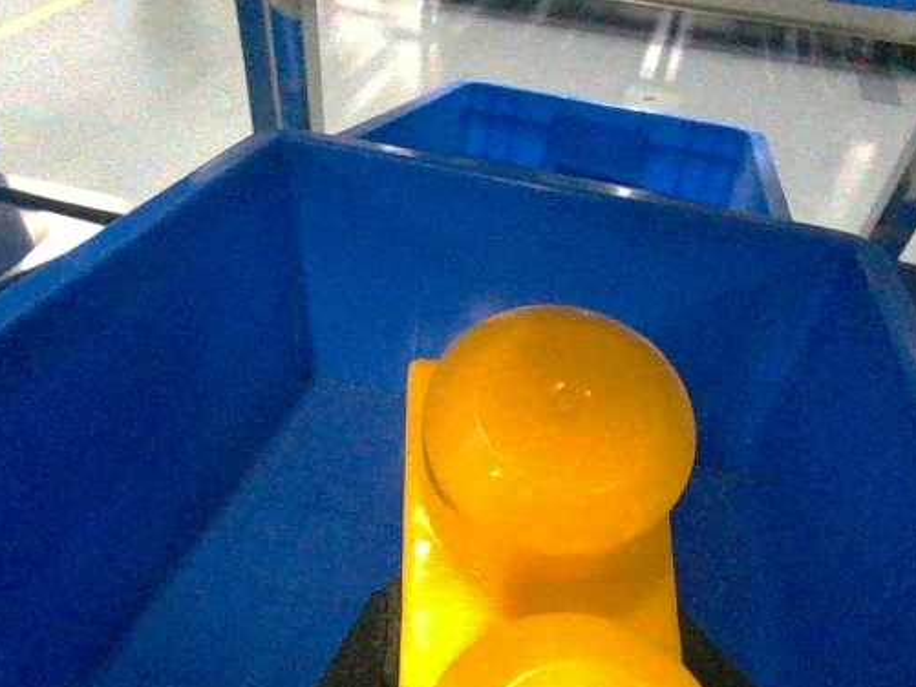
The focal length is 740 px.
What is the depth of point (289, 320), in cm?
47.7
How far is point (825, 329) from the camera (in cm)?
38.6
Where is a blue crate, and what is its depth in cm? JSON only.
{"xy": [708, 163], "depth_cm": 77.5}
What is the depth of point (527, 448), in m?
0.064
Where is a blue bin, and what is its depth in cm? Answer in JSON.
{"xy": [103, 678], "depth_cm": 33.9}
